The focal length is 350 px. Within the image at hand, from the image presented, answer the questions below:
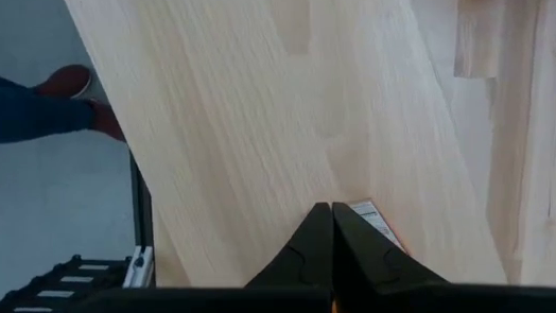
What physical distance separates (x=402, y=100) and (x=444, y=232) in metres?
0.09

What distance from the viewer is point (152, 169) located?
0.730 ft

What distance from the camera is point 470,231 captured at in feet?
0.69

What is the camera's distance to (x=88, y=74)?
123.2cm

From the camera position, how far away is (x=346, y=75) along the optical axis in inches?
8.03

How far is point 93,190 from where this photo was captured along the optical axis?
1.25 metres

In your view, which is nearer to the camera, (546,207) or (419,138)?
(419,138)

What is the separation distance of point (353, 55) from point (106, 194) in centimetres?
124.7

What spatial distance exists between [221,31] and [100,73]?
0.264ft

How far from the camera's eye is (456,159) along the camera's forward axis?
0.20 m

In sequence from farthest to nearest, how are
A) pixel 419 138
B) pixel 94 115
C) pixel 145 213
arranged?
1. pixel 94 115
2. pixel 145 213
3. pixel 419 138

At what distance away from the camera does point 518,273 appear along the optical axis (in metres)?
0.35

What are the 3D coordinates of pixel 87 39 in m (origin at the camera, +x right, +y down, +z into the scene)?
(-0.117, -0.072, 0.216)

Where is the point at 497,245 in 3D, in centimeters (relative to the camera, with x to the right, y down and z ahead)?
(23.3, 9.5, 35.1)

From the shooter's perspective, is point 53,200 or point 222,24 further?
point 53,200

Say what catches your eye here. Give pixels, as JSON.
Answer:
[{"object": "box", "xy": [378, 225]}]

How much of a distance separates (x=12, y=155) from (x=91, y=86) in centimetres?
37.7

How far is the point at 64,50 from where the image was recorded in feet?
4.14
